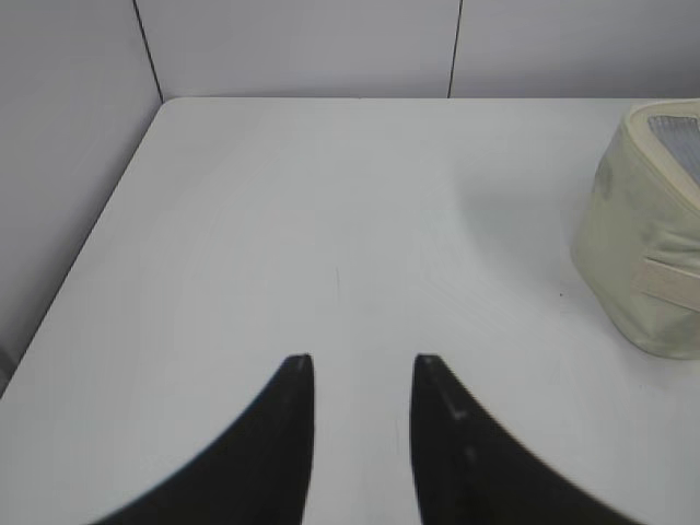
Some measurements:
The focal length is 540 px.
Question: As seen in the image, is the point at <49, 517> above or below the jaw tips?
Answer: In the image, the point at <49, 517> is below the jaw tips.

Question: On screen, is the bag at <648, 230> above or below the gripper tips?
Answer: The bag at <648, 230> appears above the gripper tips in the picture.

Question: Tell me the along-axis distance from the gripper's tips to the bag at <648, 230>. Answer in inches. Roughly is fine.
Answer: About 10 inches.

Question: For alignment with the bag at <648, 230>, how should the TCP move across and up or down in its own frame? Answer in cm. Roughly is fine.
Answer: Go 20 centimetres to the right and 5 centimetres down.

